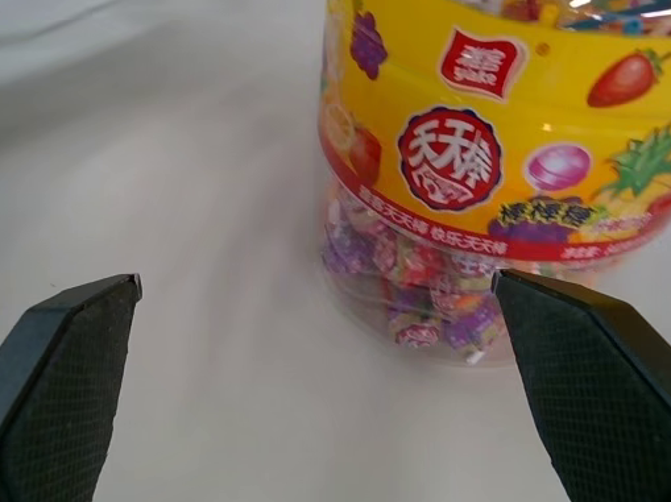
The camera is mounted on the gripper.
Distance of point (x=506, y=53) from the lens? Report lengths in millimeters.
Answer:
About 121 mm from the camera.
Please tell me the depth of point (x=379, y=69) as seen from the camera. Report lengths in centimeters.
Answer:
Maybe 14.0 cm.
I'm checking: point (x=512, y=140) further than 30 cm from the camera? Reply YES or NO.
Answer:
NO
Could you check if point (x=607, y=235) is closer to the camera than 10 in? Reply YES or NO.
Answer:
YES
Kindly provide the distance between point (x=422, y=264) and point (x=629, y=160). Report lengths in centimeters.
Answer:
About 7.4 cm apart.
